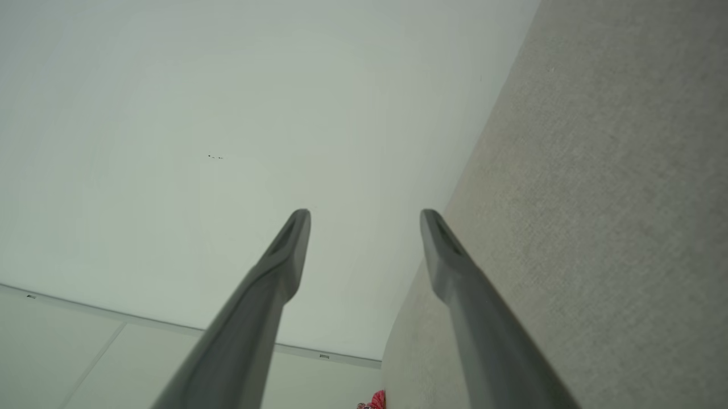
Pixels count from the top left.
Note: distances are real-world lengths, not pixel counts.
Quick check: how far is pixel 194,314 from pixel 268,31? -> 105.4 centimeters
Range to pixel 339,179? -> Roughly 66.0 centimeters from the viewpoint.
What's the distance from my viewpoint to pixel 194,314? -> Close to 105.8 centimeters.
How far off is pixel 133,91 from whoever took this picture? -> Close to 58.0 centimeters.
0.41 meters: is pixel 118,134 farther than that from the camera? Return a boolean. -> true
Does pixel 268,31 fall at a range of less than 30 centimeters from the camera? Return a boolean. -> false
